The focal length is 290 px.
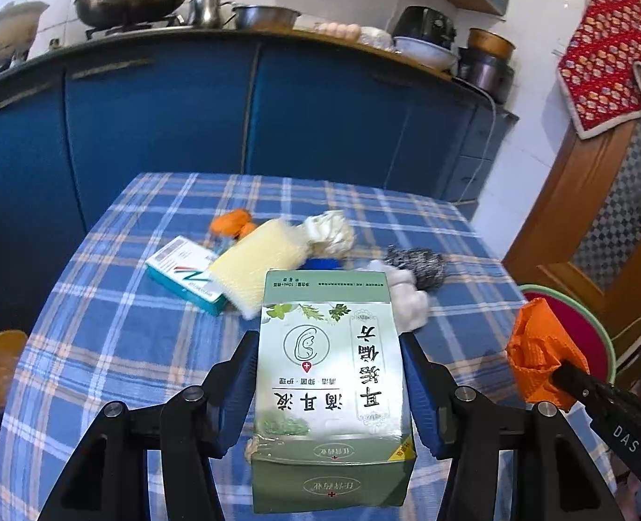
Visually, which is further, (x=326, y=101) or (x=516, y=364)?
(x=326, y=101)

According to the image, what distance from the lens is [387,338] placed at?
10.4 centimetres

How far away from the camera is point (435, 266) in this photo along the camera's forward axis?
0.281m

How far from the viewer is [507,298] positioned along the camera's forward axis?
31.4cm

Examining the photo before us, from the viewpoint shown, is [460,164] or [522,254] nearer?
[460,164]

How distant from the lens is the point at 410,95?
0.705m

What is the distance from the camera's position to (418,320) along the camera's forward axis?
0.789 ft

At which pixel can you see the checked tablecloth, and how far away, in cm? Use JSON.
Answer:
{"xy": [119, 331], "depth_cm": 19.6}

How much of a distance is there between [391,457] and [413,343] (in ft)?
0.142

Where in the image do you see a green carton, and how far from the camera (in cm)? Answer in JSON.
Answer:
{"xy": [332, 382], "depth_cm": 9.1}

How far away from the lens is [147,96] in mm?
394

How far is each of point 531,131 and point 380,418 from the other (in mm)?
1502

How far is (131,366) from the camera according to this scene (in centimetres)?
17.6

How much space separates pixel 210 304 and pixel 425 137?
2.913ft

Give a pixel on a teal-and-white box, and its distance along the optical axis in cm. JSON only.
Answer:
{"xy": [185, 272], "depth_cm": 23.7}

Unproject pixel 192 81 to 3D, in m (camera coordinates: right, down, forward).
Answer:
(-0.241, -0.332, 0.425)

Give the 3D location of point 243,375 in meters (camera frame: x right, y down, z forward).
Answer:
(-0.026, 0.038, 0.087)

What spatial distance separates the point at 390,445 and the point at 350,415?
0.055 feet

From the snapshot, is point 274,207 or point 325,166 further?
point 325,166

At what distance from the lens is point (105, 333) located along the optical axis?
0.624ft
